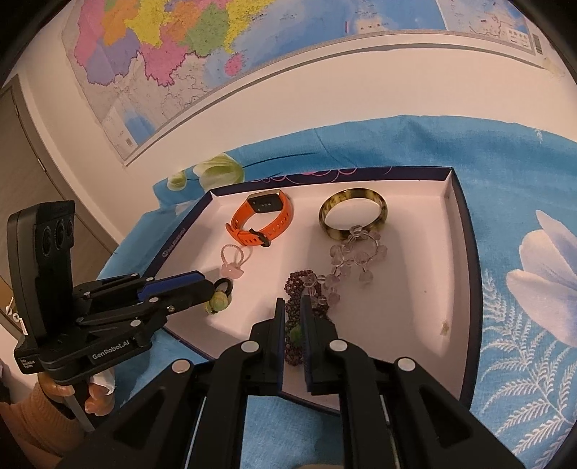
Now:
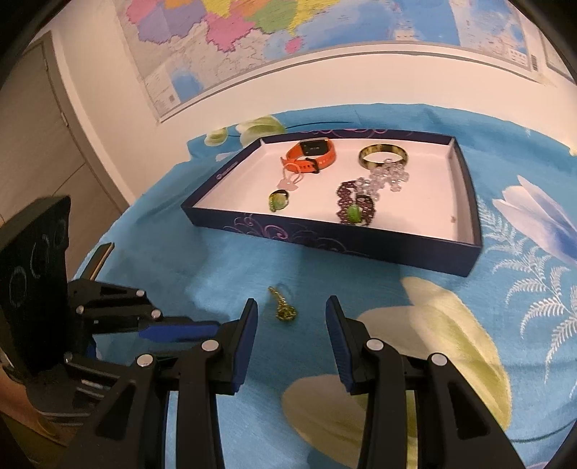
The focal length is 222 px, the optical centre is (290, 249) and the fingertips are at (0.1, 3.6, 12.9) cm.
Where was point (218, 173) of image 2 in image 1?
[164, 249]
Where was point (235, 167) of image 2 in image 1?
[182, 238]
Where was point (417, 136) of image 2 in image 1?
[399, 173]
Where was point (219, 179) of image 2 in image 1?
[165, 256]
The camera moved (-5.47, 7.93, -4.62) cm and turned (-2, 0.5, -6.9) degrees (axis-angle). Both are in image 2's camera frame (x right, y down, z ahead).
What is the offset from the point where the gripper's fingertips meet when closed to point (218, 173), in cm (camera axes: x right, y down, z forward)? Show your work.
Match in image 1: (164, 249)
Lens distortion: too large to triangulate
Depth ~ 28.5 cm
Right of the camera ~ -10.0 cm
Down from the camera ~ -10.6 cm
From the fingertips = (right, down, depth) - fingertips = (-10.0, -10.6, 28.5) - (0.1, 3.6, 12.9) = (-10.1, -14.2, 15.6) cm
Between the fingers? no
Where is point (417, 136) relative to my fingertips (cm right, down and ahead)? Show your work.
Match in image 1: (399, 173)
Lens distortion: too large to triangulate
Depth ~ 21.5 cm
Right of the camera ~ 15.8 cm
Down from the camera ~ -14.1 cm
From the fingertips = (right, down, depth) - fingertips = (15.8, -14.1, 21.5) - (0.1, 3.6, 12.9) = (15.7, -17.7, 8.6) cm
Between the fingers? no
